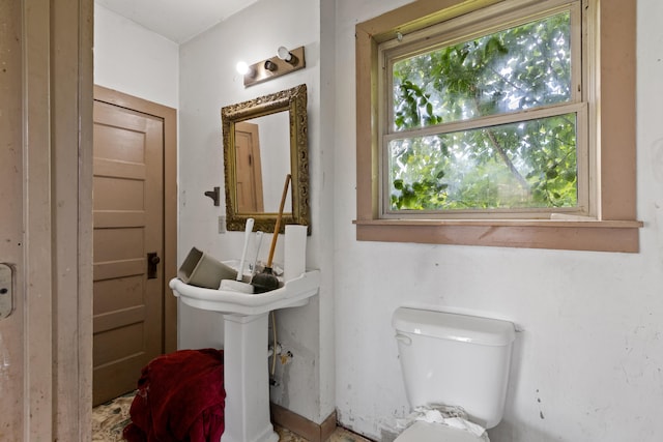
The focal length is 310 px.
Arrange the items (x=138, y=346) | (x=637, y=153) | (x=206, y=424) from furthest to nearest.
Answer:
(x=138, y=346), (x=206, y=424), (x=637, y=153)

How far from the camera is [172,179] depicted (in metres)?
2.11

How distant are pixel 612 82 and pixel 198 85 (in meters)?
2.08

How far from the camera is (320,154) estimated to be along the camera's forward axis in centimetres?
150

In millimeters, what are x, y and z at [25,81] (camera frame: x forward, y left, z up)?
(402, 391, 179)

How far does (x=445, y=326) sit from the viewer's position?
1151 mm

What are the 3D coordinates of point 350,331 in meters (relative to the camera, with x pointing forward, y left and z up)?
(1.55, -0.09, -0.55)

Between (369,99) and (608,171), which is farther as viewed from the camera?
(369,99)

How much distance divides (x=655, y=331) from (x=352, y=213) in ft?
3.70

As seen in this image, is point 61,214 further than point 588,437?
No

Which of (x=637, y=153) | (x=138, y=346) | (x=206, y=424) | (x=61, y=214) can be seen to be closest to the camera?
(x=61, y=214)

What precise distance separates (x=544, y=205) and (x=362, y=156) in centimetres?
77

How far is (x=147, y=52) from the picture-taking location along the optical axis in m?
1.98

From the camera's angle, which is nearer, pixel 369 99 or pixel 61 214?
pixel 61 214

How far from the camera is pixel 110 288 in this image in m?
1.83

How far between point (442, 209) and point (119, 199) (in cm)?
181

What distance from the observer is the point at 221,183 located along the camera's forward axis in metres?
1.92

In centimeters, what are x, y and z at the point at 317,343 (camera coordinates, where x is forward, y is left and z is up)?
(151, 7, -59)

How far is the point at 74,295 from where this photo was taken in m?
0.45

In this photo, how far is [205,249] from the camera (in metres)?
1.99

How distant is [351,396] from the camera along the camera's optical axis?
1546mm

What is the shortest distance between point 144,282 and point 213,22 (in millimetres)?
1669

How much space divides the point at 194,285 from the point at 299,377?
2.28 ft
